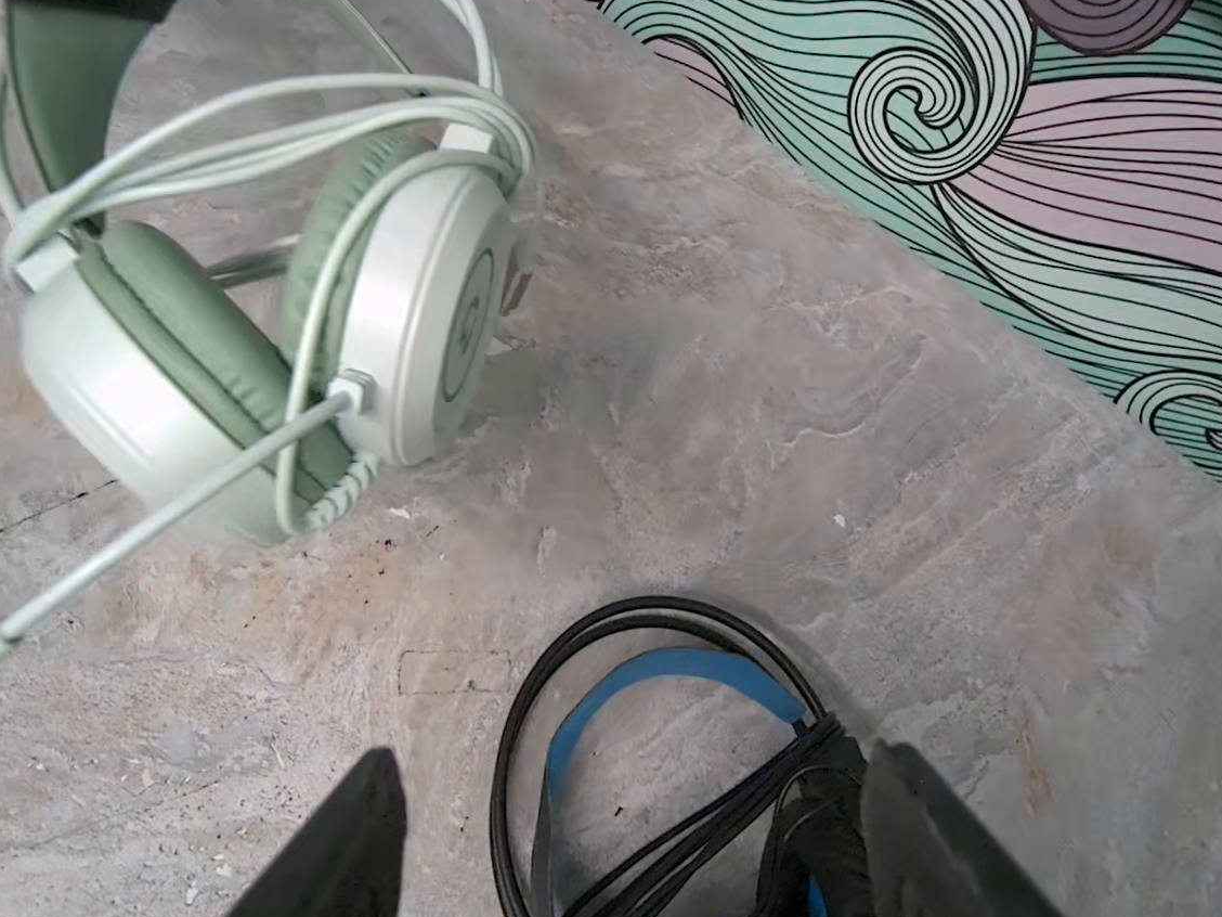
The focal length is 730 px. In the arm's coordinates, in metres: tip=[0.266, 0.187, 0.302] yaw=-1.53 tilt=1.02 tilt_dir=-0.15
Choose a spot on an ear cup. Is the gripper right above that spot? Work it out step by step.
Ear cup: at (205, 343)
Going straight down, the gripper lands at: (438, 811)
Offset right in the picture ≈ -0.091 m
Offset up in the picture ≈ 0.104 m
Picture right, in the arm's axes = (cos(yaw), sin(yaw)) = (cos(-1.53), sin(-1.53)) = (0.041, -0.999)
Picture up, in the arm's axes = (-sin(yaw), cos(yaw)) = (0.999, 0.041)
Move = offset right × picture right + offset up × picture up = -0.091 × (0.041, -0.999) + 0.104 × (0.999, 0.041) = (0.100, 0.095) m
Goal = tip + move = (0.266, 0.187) + (0.100, 0.095) = (0.366, 0.282) m
Length of the move = √(0.100² + 0.095²) = 0.138 m
Lined up (within 0.02 m)? 0.138 ≥ 0.02, so no
